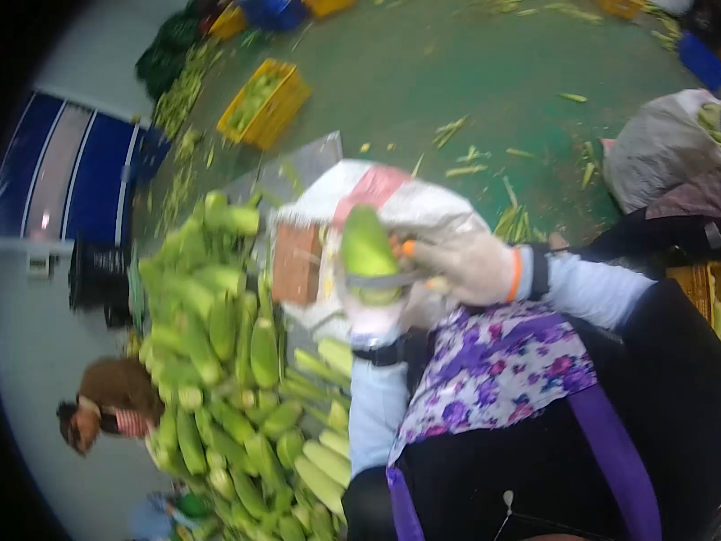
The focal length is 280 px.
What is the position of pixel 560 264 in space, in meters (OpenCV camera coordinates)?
(0.254, -0.010, 0.288)

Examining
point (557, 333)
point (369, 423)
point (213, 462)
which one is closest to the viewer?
point (557, 333)

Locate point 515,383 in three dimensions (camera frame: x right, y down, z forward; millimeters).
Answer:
(132, 100, 200)

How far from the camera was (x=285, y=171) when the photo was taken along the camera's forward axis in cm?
75.2

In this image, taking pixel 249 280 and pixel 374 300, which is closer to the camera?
pixel 374 300

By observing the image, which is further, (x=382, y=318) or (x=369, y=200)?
(x=369, y=200)

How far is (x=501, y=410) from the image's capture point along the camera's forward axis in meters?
0.196

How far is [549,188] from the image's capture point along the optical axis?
4.195ft

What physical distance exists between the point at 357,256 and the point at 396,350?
0.488 feet

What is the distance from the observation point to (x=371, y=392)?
1.226ft

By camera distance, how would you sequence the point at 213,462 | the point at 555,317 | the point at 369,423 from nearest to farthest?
the point at 555,317
the point at 369,423
the point at 213,462

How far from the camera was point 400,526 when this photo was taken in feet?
0.545

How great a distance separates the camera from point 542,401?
6.55 inches

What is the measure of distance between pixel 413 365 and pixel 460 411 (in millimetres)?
183

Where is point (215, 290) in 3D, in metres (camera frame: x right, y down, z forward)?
(-0.380, 0.047, 0.650)

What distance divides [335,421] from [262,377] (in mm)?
231

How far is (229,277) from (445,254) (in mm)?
578

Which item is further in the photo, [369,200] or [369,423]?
[369,200]

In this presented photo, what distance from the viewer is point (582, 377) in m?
0.155

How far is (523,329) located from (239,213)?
0.720m

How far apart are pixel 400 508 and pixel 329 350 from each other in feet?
1.491

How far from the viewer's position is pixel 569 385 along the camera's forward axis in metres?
0.159

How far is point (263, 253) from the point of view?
0.758 meters
